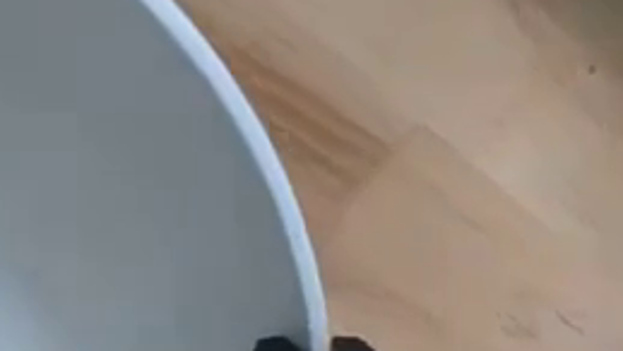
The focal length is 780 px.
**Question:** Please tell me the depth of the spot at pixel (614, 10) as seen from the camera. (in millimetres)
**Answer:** 158 millimetres

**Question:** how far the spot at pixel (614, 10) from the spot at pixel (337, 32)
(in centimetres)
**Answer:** 5.3 centimetres

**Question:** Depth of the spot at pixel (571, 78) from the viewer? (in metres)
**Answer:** 0.161 metres

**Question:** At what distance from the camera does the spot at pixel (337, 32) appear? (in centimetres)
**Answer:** 15.1 centimetres

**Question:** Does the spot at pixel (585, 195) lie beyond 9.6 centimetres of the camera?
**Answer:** Yes

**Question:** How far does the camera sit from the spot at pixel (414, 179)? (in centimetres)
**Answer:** 16.3 centimetres

